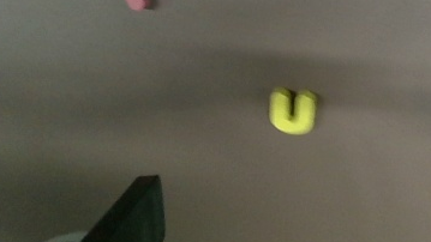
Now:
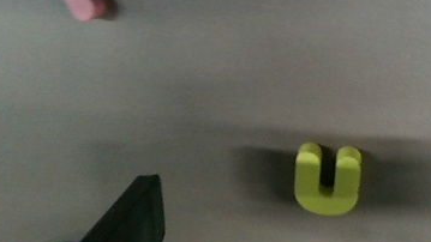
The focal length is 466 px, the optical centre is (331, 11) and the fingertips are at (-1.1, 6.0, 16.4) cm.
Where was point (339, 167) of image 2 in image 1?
[301, 103]
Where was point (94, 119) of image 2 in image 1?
[142, 75]
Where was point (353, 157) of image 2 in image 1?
[310, 98]
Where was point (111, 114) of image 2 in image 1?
[153, 71]
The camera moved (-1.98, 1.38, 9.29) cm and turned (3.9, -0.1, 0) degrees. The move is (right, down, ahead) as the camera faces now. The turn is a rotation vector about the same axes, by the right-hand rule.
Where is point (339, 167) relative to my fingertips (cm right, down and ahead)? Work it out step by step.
In image 1: (301, 103)
Lens distortion: small
With the camera's turn undone = (301, 103) rotated by (-3.9, 0.1, 0) degrees = (301, 136)
Disparity in x = 301 - 339 = -38 px
Pixels from centre = 301 - 331 = -30 px
Depth = (focal length × move right - pixels from centre × move ahead) / disparity = (466 × (-1.98) - (-30) × 9.29) / (-38) = (-922.68 - (-278.7)) / (-38) = -643.98 / (-38) = 16.9 cm
Right of the camera = (x - centre x) × depth / focal length = (339 - 331) × 16.9 / 466 = 0.3 cm
Down from the camera = (y - centre y) × depth / focal length = (167 - 11) × 16.9 / 466 = 5.7 cm
From the fingertips = (right, down, depth) - fingertips = (0.3, 5.7, 16.9) - (-1.1, 6.0, 16.4) = (1.4, -0.3, 0.5) cm
Would closing now pinch that exact spot? maybe
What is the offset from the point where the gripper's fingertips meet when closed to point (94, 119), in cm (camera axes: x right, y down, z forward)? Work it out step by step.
In image 1: (142, 75)
Lens distortion: small
With the camera's turn undone = (142, 75) rotated by (-3.9, 0.1, 0) degrees = (141, 108)
Disparity in x = 141 - 94 = 47 px
Pixels from centre = 141 - 331 = -190 px
Depth = (focal length × move right - pixels from centre × move ahead) / disparity = (466 × (-1.98) - (-190) × 9.29) / 47 = (-922.68 - (-1765.1)) / 47 = 842.42 / 47 = 17.9 cm
Right of the camera = (x - centre x) × depth / focal length = (94 - 331) × 17.9 / 466 = -9.1 cm
Down from the camera = (y - centre y) × depth / focal length = (119 - 11) × 17.9 / 466 = 4.1 cm
From the fingertips = (right, down, depth) - fingertips = (-9.1, 4.1, 17.9) - (-1.1, 6.0, 16.4) = (-8.0, -1.9, 1.5) cm
Would closing now pinch that exact spot? no
